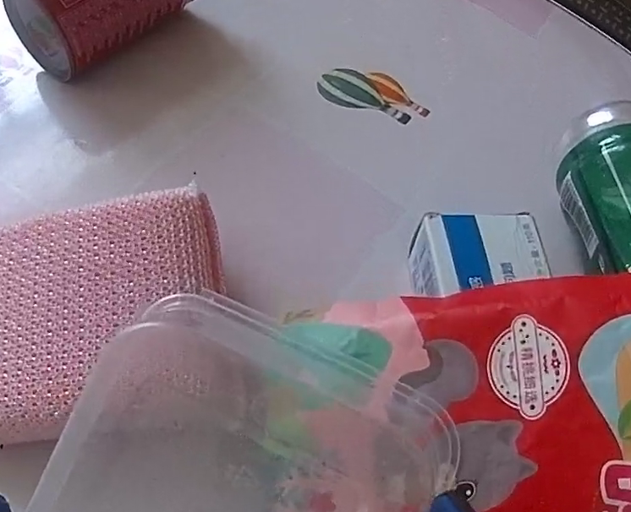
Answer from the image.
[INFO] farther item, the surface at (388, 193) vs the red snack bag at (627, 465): the surface at (388, 193)
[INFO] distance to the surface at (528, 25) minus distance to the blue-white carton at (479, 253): 14.1 cm
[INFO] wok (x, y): not in the image
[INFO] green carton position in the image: can't see any green carton
